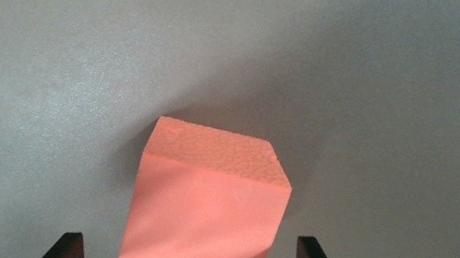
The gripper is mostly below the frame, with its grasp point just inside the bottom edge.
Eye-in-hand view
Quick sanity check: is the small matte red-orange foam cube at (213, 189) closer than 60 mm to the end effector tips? Yep.
